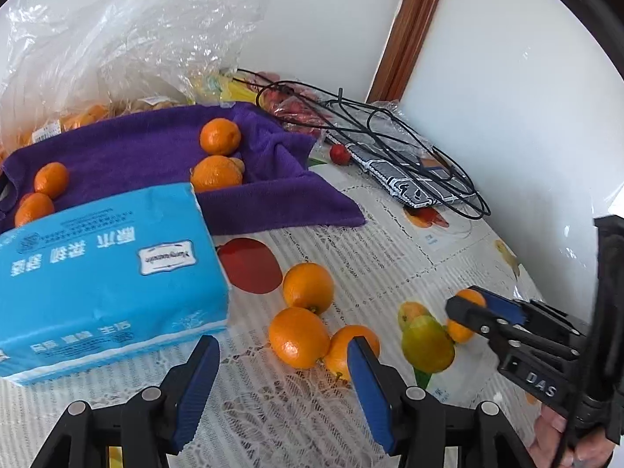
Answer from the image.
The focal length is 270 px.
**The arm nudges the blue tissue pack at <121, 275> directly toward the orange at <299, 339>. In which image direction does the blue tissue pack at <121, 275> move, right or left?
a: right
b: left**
a

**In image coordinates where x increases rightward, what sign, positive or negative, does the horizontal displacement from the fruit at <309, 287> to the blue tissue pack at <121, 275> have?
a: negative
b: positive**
a

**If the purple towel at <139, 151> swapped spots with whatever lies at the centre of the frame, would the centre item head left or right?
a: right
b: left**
b

